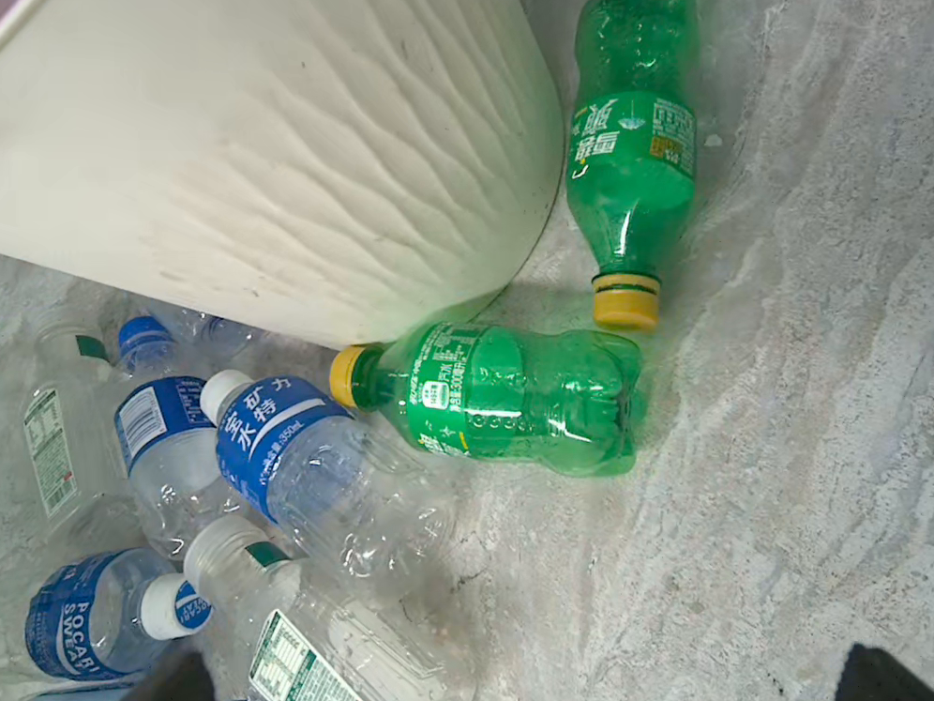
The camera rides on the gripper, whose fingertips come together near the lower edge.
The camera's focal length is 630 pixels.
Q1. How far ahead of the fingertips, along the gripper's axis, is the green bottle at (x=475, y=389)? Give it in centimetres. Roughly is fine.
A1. Approx. 17 cm.

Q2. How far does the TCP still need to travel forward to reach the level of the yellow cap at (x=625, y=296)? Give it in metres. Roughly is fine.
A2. Still 0.20 m.

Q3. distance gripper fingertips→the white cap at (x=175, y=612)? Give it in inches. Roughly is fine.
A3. Around 12 in to the white cap at (x=175, y=612).

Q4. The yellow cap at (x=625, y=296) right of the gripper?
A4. Yes

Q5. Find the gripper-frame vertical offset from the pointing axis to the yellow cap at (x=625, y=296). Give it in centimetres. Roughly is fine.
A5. Go 3 cm down.

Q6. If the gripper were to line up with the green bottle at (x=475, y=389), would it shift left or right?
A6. Left, I think.

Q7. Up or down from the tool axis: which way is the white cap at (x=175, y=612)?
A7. You'd move down.

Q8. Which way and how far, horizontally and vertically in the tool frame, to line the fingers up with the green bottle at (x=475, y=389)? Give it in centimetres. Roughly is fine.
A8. Go 2 cm left and 6 cm down.

